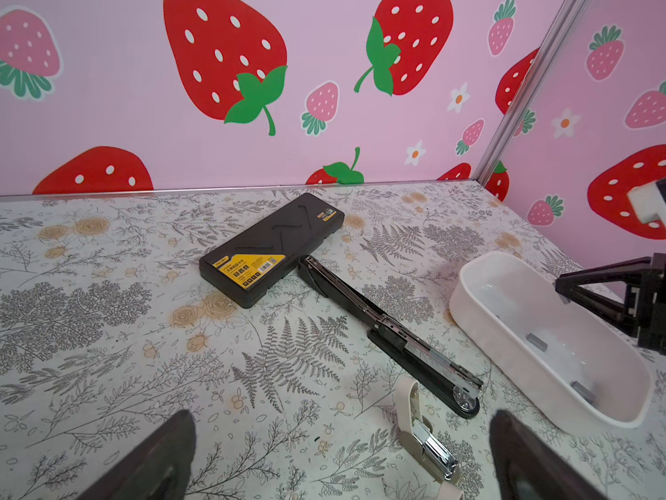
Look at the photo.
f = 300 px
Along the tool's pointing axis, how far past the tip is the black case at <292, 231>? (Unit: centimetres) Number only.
38.4

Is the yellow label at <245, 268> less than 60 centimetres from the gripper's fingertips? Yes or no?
yes

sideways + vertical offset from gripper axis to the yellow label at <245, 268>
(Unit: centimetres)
left by 12.9 and down by 11.1

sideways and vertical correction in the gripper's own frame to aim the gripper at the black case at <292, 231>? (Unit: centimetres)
left by 7.8 and down by 10.0

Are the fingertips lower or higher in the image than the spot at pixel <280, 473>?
higher

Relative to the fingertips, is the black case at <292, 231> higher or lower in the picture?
higher

